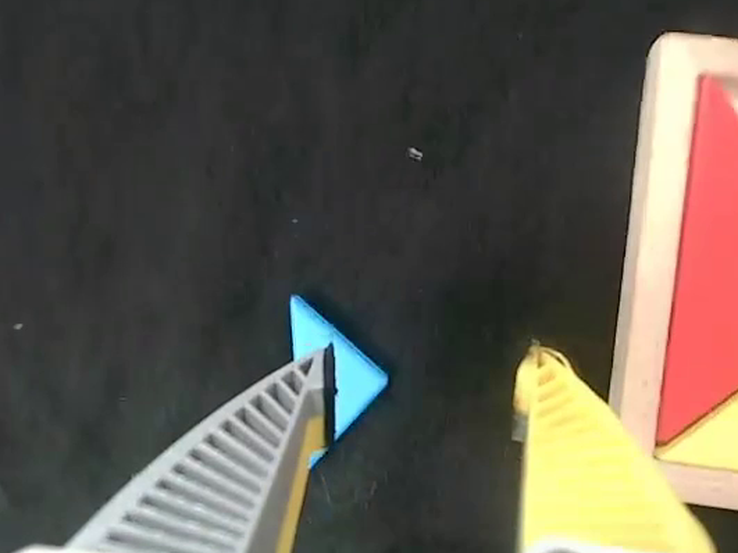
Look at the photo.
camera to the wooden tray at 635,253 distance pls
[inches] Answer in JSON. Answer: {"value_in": 6.5}
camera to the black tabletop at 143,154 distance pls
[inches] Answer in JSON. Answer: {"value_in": 6.9}
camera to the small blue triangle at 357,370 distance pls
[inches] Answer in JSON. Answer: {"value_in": 6.5}
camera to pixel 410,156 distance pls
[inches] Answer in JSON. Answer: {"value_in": 6.7}
